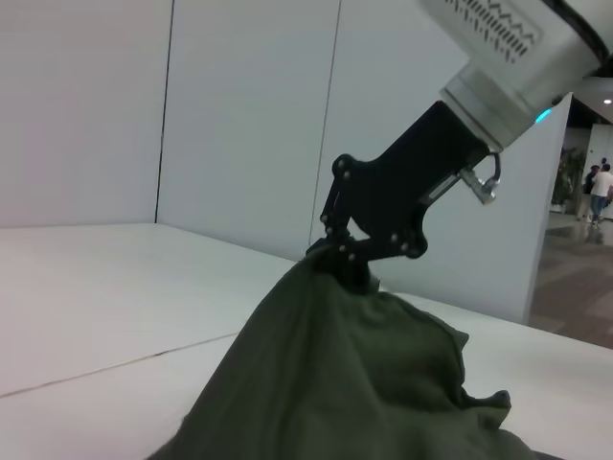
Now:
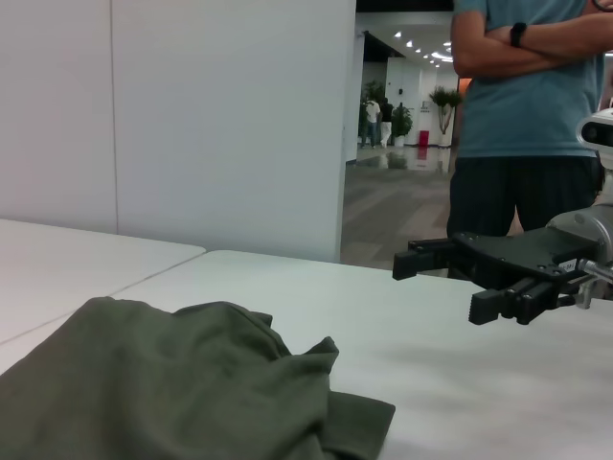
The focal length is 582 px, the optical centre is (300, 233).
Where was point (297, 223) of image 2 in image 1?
[485, 278]
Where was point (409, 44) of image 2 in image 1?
out of view
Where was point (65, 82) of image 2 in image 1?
[282, 125]
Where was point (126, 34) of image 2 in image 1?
[342, 84]
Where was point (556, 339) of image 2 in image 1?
out of view
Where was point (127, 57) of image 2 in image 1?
[340, 105]
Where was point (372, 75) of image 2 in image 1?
[573, 141]
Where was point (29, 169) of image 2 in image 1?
[240, 198]
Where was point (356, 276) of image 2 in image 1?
[548, 341]
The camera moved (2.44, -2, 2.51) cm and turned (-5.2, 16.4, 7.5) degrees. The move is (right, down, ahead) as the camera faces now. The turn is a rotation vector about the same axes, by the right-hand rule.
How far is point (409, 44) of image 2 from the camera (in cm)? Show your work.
Same point in image 1: out of view, so can't triangulate
Estimated depth ~ 593.4 cm
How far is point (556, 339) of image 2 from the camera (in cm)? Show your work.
Same point in image 1: out of view, so can't triangulate
Estimated depth ~ 60.5 cm
